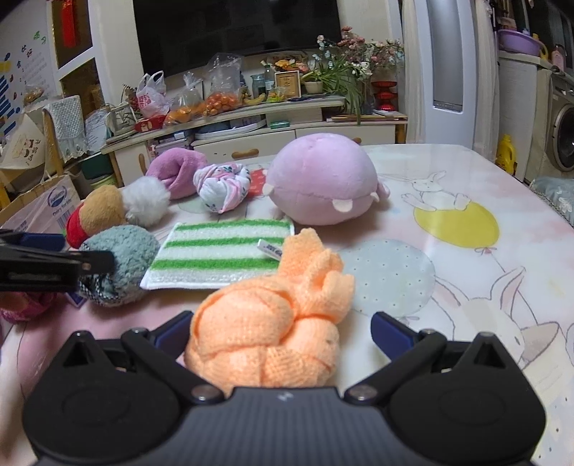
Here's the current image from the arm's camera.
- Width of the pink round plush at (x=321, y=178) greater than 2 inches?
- yes
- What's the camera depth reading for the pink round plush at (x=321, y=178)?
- 8.4 inches
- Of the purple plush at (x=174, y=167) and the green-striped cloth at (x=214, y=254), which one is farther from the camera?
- the purple plush
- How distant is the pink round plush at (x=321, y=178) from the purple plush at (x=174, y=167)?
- 8.9 inches
